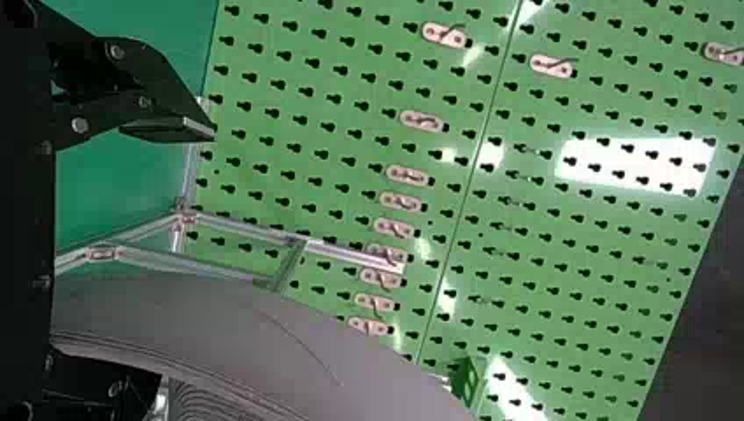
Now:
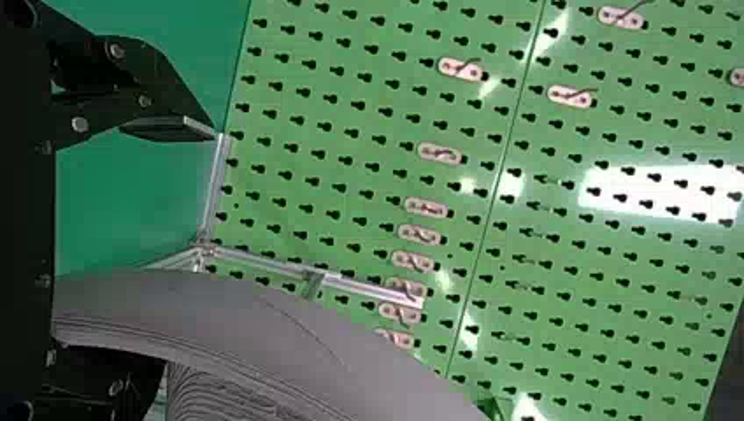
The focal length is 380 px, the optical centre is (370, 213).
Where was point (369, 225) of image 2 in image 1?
[351, 192]
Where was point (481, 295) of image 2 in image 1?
[459, 261]
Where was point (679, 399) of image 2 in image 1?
[636, 354]
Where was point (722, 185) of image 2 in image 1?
[689, 156]
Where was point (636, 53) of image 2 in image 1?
[617, 23]
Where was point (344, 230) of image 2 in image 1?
[327, 197]
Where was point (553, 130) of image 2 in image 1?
[534, 100]
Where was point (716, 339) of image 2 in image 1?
[673, 300]
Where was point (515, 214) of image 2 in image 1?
[494, 183]
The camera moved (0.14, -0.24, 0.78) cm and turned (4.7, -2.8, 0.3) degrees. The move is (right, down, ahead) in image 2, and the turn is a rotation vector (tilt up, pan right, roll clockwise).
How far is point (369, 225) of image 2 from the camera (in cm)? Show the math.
Same point in image 1: (351, 192)
Lens distortion: small
Corrected for the turn = (351, 192) rotated by (-4.7, 2.8, -0.3) degrees = (370, 223)
Parallax in y = 223 − 225 = -2 px, too small to triangulate
Depth ≈ 72.1 cm
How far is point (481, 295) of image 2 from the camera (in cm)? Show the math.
Same point in image 1: (459, 261)
Lens distortion: small
Corrected for the turn = (459, 261) rotated by (-4.7, 2.8, -0.3) degrees = (481, 293)
Parallax in y = 293 − 295 = -2 px, too small to triangulate
Depth ≈ 73.5 cm
